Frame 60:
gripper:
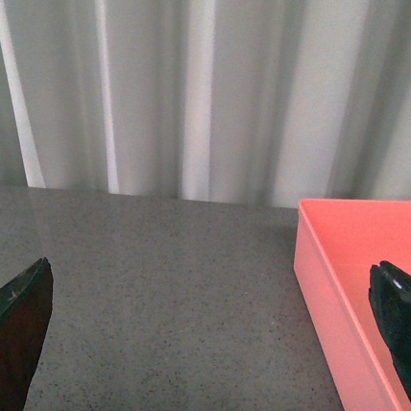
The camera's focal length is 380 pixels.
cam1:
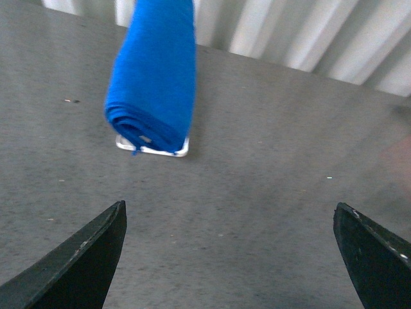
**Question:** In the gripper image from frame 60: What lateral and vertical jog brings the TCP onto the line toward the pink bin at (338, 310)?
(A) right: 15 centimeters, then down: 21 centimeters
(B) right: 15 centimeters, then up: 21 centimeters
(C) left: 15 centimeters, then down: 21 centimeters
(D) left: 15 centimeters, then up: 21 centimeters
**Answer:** A

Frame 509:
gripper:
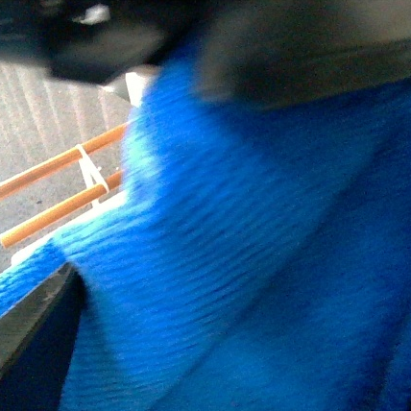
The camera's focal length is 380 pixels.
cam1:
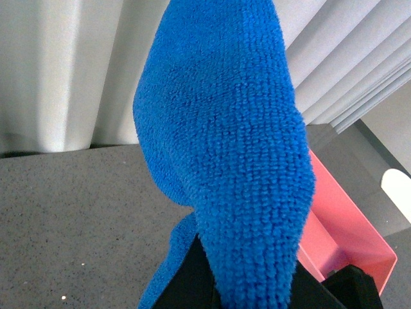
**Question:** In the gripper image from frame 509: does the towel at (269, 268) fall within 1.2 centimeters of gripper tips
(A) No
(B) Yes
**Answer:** A

